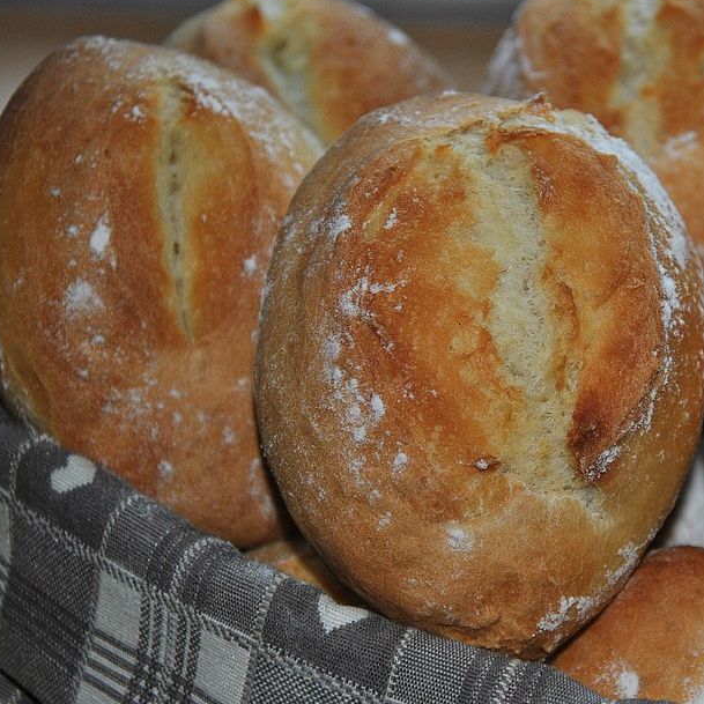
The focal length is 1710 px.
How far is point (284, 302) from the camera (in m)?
0.321
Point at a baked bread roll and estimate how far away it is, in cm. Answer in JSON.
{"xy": [482, 363], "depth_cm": 30.4}
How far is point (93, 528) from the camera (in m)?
0.323
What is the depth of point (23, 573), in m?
0.334
